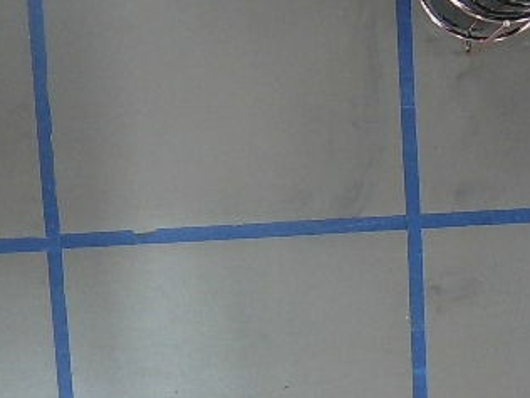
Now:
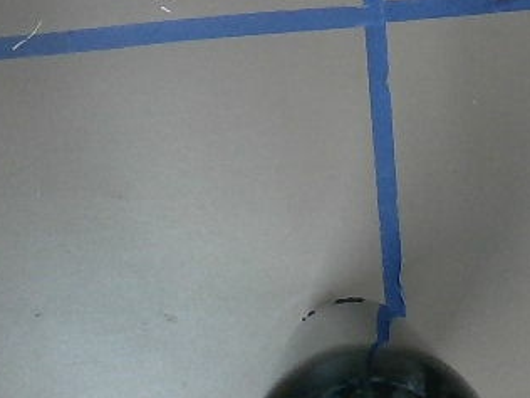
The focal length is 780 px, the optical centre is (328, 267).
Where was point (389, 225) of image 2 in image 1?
[66, 386]
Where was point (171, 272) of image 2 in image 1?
out of view
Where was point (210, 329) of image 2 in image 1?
out of view
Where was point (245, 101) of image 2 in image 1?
out of view
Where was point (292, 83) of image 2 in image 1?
out of view
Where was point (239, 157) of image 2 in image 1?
out of view
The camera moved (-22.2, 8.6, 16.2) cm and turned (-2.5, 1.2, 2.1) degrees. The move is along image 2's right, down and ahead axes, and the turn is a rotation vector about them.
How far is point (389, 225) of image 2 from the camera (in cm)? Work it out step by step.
Match in image 1: (66, 386)
Lens distortion: small
Corrected for the turn = (66, 386) rotated by (2.5, -1.2, -2.1) degrees = (53, 362)
Shift in x = 53 - 389 = -336 px
Pixels from centre = 53 - 328 = -275 px
Depth = (focal length * move right - pixels from centre * move ahead) / shift = (780 * (-22.2) - (-275) * 16.2) / (-336) = (-17316 - (-4455)) / (-336) = -12861 / (-336) = 38.3 cm
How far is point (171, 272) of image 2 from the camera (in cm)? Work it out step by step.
Match in image 1: out of view, so can't triangulate
Depth by eye ~ 38.2 cm
